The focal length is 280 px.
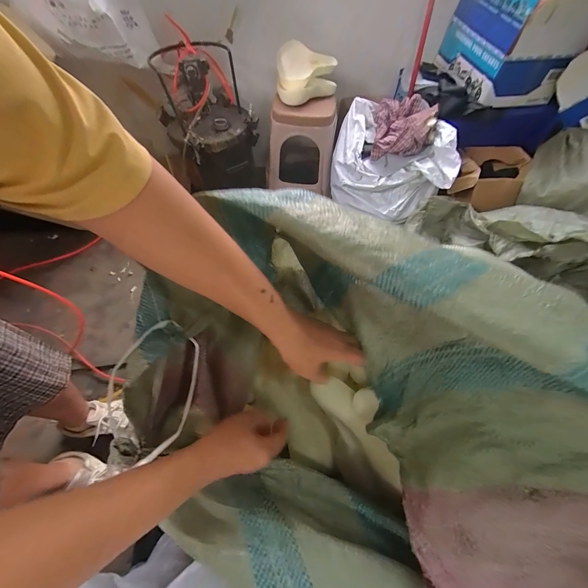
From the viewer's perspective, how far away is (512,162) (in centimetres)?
119.6

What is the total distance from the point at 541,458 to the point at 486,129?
1.356m

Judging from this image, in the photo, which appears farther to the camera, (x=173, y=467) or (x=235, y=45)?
(x=235, y=45)

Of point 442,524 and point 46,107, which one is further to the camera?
point 442,524

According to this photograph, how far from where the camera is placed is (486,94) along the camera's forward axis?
1.136 m

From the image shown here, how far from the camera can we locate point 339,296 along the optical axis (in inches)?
16.39

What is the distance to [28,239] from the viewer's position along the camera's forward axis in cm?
111.3

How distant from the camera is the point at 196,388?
39.4 cm

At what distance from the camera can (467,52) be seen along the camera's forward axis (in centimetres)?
115.6

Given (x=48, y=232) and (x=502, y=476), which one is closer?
(x=502, y=476)

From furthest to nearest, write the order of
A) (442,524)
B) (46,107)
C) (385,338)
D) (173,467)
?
(385,338)
(442,524)
(173,467)
(46,107)

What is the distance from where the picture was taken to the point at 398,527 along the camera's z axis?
34.5cm

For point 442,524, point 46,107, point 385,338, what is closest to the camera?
point 46,107

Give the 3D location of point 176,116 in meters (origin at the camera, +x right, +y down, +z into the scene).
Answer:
(-0.466, -0.705, 1.095)

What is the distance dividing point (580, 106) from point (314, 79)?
3.527 ft

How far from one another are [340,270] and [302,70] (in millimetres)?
1135

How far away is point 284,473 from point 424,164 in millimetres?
1163

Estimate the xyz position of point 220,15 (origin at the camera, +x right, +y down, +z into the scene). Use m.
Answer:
(-0.280, -1.064, 1.054)

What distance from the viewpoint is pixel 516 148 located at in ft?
3.933

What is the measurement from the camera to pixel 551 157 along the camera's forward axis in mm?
1123

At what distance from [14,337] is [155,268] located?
39.3 cm

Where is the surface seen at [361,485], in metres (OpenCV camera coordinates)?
(0.113, 0.319, 0.459)

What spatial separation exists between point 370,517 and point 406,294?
0.969ft
